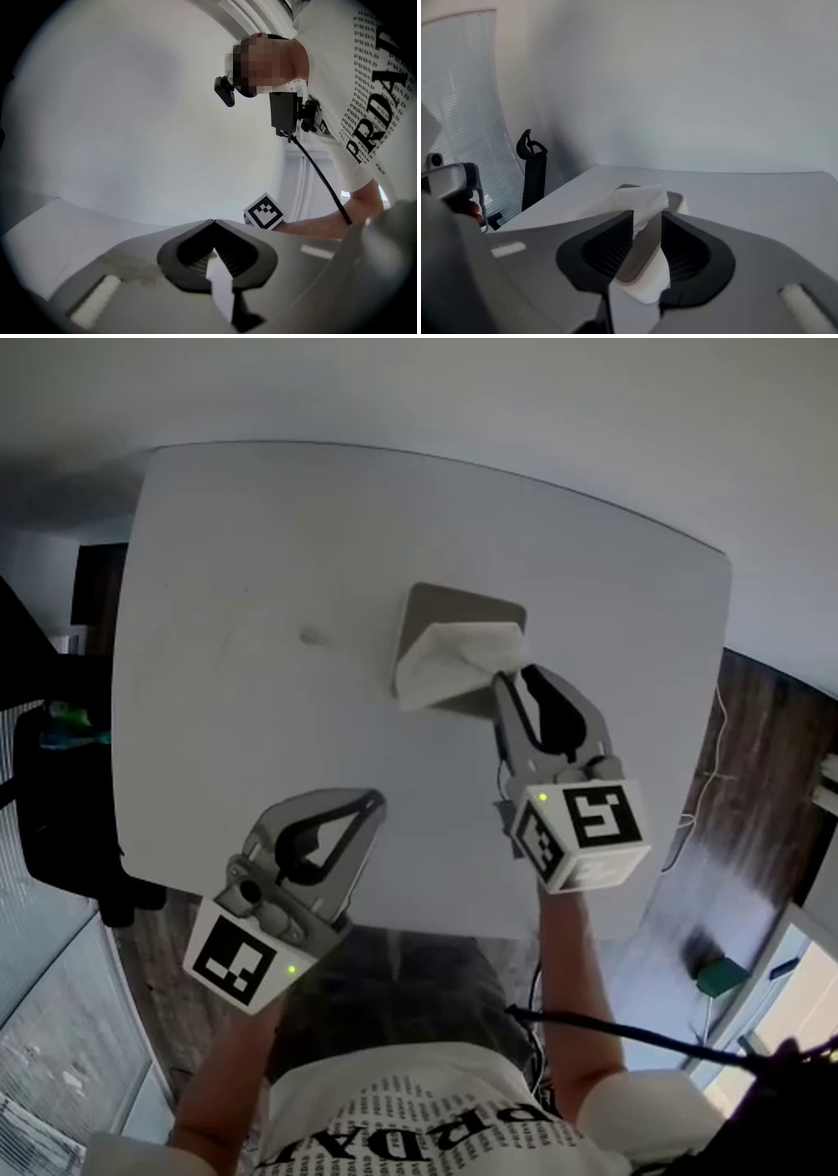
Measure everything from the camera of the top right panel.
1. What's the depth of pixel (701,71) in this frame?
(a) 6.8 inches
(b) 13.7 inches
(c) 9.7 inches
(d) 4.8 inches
(c)
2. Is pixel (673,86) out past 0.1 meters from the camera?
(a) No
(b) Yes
(b)
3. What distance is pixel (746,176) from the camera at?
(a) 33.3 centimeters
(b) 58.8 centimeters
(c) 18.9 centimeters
(a)
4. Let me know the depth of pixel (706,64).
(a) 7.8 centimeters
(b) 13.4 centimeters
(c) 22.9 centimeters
(c)
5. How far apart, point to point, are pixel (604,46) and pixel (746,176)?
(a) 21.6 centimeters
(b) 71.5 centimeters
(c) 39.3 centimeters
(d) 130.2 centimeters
(b)
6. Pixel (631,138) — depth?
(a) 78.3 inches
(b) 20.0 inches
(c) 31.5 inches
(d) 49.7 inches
(b)
